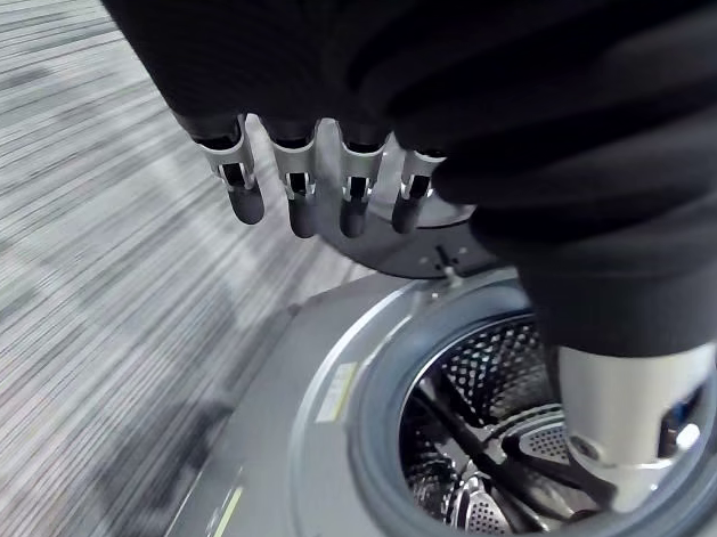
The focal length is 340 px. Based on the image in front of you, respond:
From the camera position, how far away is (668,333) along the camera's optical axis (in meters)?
0.06

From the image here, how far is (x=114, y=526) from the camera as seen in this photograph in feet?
1.35

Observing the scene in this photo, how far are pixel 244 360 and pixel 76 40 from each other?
0.55 meters

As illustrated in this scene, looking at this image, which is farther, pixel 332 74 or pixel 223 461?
pixel 223 461

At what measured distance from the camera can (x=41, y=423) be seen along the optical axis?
39.4cm

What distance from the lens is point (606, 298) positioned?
59 millimetres

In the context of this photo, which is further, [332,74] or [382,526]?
[382,526]

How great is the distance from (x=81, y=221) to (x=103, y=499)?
13.94 inches

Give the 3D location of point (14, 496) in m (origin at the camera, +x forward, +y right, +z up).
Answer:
(0.358, -0.366, -0.242)

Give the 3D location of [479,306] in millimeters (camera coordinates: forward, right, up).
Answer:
(476, 169, -53)

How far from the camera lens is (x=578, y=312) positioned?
0.06 meters

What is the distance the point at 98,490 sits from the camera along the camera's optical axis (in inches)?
16.18

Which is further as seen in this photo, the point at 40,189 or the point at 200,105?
the point at 40,189

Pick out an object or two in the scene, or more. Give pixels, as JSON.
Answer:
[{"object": "bare steel drum", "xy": [495, 417]}]

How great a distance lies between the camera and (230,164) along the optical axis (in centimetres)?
13.8

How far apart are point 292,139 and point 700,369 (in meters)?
0.13

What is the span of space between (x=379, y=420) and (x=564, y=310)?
0.40 m

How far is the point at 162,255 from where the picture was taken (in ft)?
1.79
